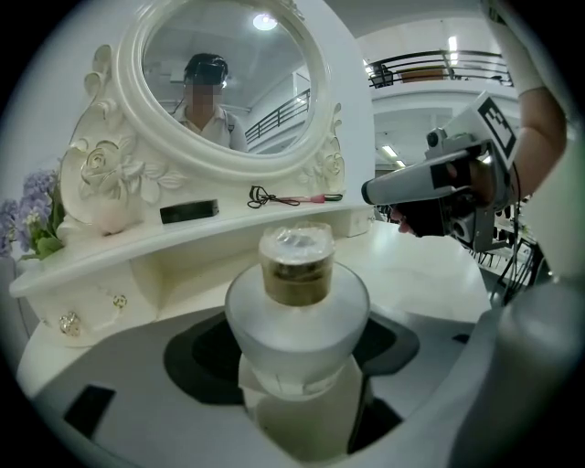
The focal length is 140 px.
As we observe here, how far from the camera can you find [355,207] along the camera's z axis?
0.286m

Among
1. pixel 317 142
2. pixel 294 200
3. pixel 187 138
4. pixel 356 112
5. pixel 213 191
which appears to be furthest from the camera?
pixel 356 112

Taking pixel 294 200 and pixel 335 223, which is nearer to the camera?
pixel 294 200

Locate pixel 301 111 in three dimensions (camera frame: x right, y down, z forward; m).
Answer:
(0.025, -0.364, 0.331)

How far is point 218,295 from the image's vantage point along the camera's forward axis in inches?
5.81

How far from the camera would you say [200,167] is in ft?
0.575

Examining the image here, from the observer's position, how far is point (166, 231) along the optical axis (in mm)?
101

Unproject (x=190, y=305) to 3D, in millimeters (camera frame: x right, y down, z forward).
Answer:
(-116, 82, 126)

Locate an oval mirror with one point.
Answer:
[228,82]

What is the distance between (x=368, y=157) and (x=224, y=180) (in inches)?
29.56

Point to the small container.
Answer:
[297, 301]

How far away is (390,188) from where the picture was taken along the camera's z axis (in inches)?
4.03

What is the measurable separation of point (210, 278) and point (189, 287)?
3.2cm

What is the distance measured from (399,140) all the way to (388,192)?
4.672 metres

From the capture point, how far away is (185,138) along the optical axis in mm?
145

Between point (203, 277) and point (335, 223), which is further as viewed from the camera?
point (335, 223)

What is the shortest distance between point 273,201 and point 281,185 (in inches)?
2.70

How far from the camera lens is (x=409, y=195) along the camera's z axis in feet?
0.311

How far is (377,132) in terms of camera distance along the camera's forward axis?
2667 mm
